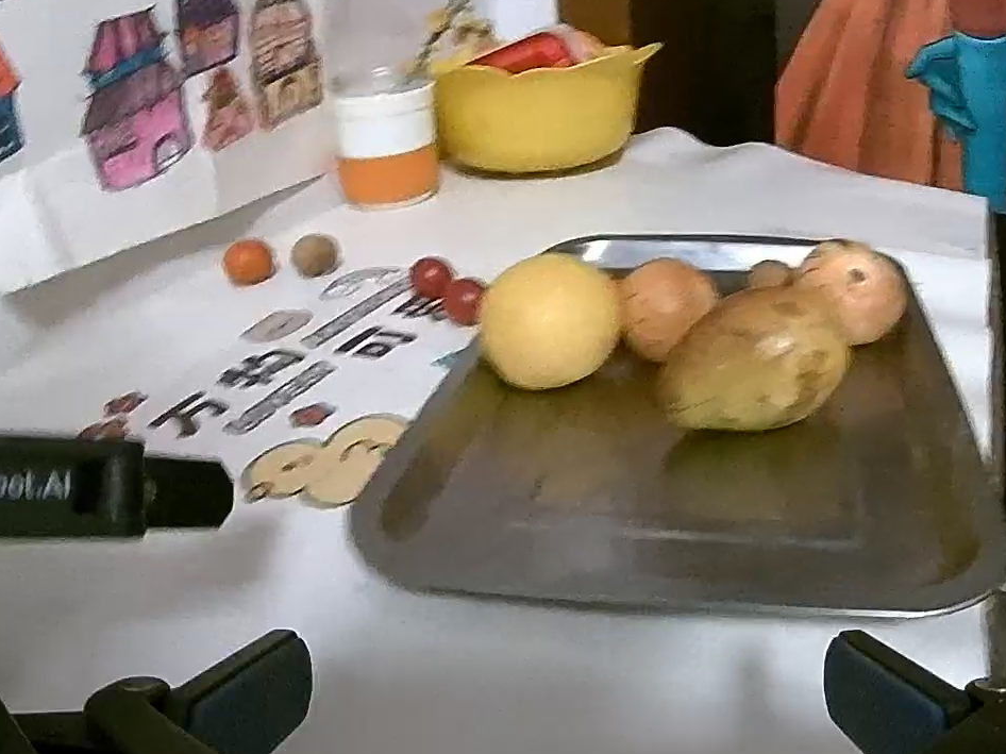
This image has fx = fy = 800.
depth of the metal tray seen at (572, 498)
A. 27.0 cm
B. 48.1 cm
A
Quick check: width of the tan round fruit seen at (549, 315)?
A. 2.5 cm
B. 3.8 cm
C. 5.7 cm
C
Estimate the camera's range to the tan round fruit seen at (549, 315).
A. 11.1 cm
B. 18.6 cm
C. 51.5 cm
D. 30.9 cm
D
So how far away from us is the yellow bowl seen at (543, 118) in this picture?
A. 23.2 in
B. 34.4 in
A
